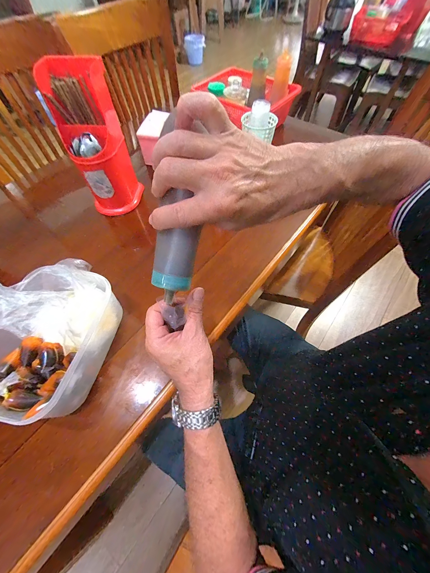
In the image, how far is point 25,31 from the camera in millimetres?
559

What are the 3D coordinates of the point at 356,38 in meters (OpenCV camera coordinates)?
(0.887, -1.556, 1.402)

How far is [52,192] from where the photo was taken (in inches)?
33.60

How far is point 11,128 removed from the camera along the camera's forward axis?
0.699 m

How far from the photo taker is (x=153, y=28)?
2.365 feet

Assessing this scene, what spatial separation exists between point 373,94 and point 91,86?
1937 millimetres

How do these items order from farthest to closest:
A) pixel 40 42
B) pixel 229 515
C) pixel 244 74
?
pixel 244 74 → pixel 40 42 → pixel 229 515

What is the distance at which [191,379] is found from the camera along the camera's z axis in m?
0.263

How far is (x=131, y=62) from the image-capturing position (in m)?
0.758

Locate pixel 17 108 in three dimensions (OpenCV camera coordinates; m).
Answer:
(-0.598, -0.538, 0.677)

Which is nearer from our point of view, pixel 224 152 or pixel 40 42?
pixel 224 152

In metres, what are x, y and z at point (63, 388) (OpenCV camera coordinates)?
(-0.217, 0.146, 0.321)

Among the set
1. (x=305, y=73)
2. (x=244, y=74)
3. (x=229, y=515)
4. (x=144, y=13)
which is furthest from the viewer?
(x=305, y=73)

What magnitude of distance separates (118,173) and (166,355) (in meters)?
0.503

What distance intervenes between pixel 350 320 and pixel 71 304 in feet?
4.288

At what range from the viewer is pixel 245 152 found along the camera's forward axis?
0.190 m

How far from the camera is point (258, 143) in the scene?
0.648 feet

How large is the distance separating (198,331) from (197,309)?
0.028 meters

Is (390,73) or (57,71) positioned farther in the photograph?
(390,73)

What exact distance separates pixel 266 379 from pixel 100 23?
1.072 meters

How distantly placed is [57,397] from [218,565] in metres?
0.270

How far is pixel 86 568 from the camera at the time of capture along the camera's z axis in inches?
30.63

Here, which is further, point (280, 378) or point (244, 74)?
point (244, 74)
